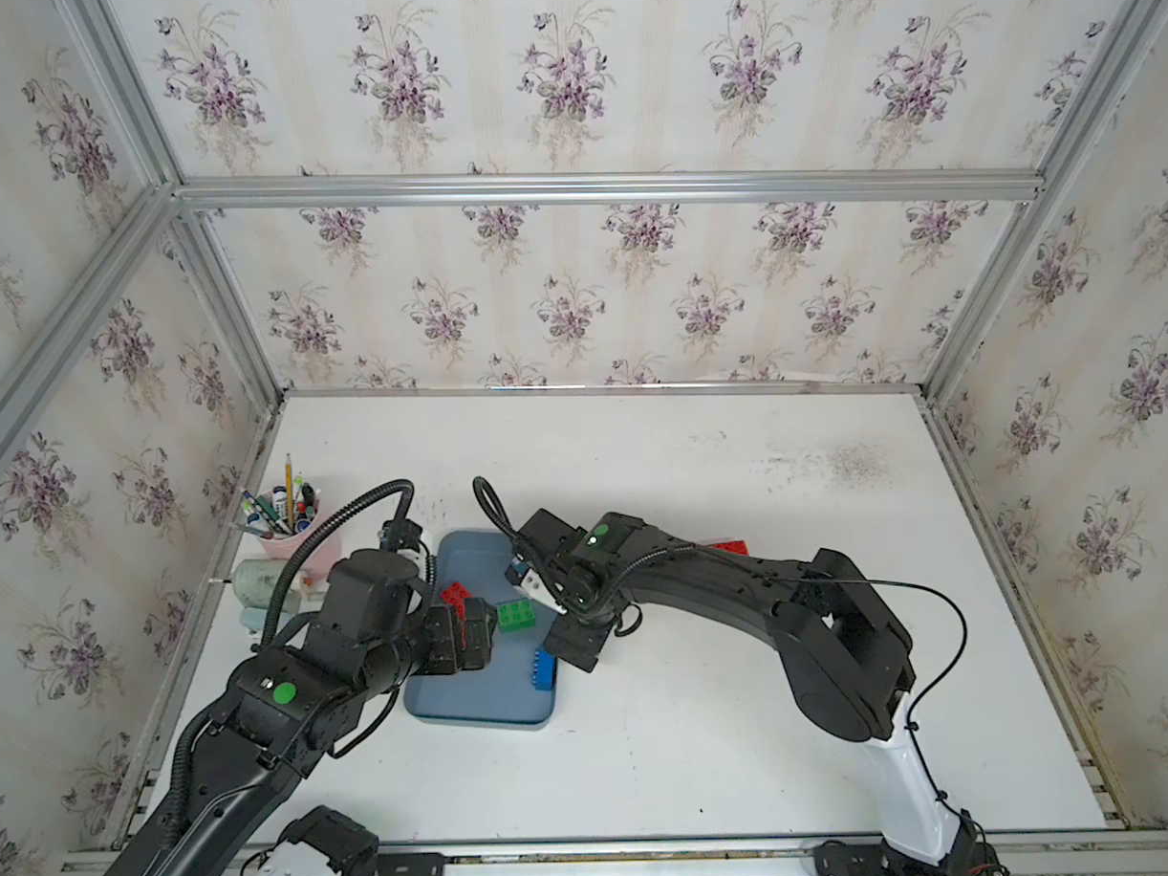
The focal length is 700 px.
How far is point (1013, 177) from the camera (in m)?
0.977
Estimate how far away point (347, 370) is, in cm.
124.2
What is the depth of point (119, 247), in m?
0.843
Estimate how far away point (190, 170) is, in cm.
95.6
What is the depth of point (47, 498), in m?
0.766
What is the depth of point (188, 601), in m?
1.019
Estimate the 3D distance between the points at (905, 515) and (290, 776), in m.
0.947
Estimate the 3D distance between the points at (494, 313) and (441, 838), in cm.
76.8
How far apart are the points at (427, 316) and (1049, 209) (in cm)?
94.2
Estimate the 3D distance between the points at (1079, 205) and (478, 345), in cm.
90.9
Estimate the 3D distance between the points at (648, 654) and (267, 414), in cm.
81.3
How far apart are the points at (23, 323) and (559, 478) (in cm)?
68.9
